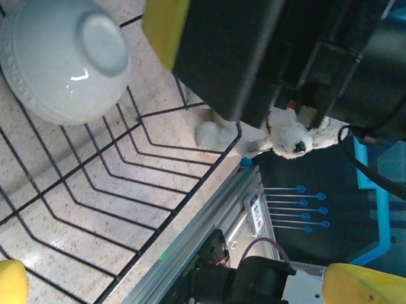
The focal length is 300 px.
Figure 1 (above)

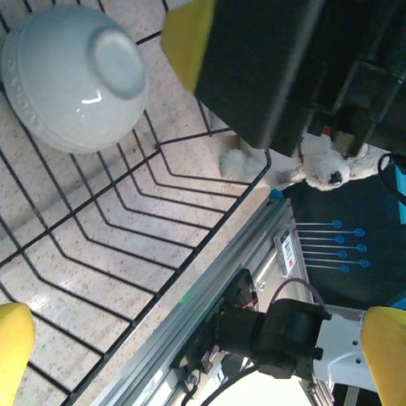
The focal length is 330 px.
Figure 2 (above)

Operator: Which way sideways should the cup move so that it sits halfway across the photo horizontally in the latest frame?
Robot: right
